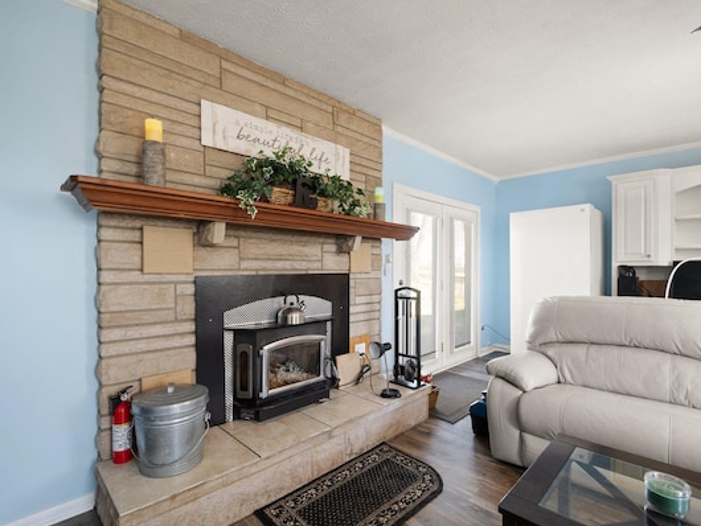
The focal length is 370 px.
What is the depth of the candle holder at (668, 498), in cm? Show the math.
Endpoints: (667, 473), (667, 517)
Actual span ≈ 14.0 cm
Span in pixels = 517 - 473 = 44 px
Distance = focal length * actual span / span in pixels = 370 * 14.0 / 44 = 117.7 cm
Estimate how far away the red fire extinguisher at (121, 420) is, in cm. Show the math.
Endpoints: (121, 389), (121, 463)
Actual span ≈ 36.3 cm
Span in pixels = 463 - 389 = 74 px
Distance = focal length * actual span / span in pixels = 370 * 36.3 / 74 = 181.5 cm
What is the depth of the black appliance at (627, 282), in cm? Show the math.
Endpoints: (627, 265), (627, 296)
Actual span ≈ 34.0 cm
Span in pixels = 296 - 265 = 31 px
Distance = focal length * actual span / span in pixels = 370 * 34.0 / 31 = 405.8 cm
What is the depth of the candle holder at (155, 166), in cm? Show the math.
Endpoints: (154, 141), (153, 186)
Actual span ≈ 22.5 cm
Span in pixels = sqrt((154 - 153)^2 + (186 - 141)^2) = 45 px
Distance = focal length * actual span / span in pixels = 370 * 22.5 / 45 = 185.0 cm
